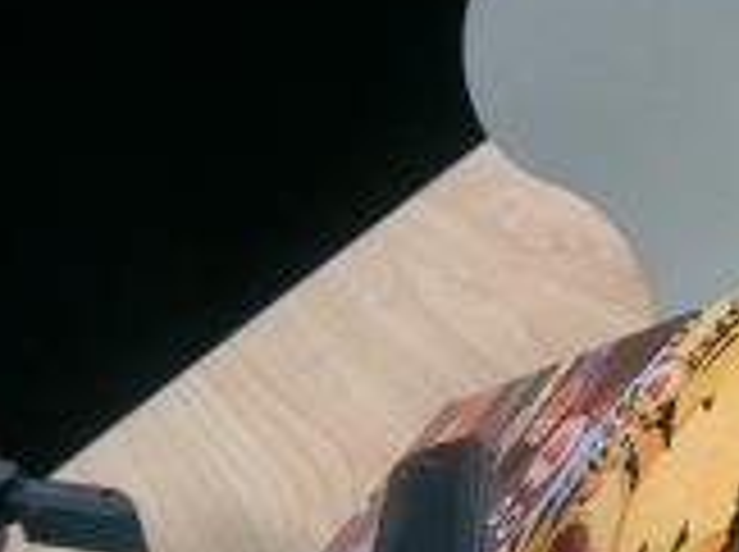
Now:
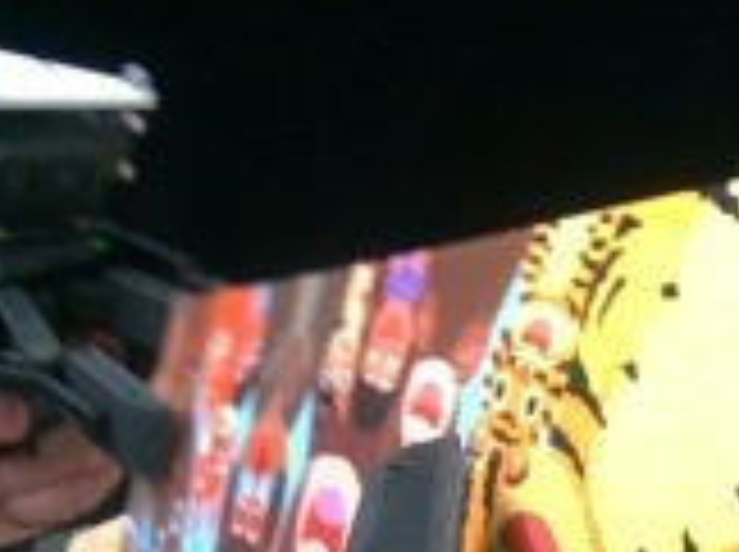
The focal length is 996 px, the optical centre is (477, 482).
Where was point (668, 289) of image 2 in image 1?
moved
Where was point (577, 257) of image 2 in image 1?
moved
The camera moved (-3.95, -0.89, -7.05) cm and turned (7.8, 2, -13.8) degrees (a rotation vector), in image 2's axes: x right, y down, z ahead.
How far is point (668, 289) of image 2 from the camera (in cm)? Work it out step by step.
In image 1: it moved, so can't triangulate
Estimated depth ≈ 9.5 cm
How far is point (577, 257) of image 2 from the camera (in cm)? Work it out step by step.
In image 1: it moved, so can't triangulate
Estimated depth ≈ 11.6 cm
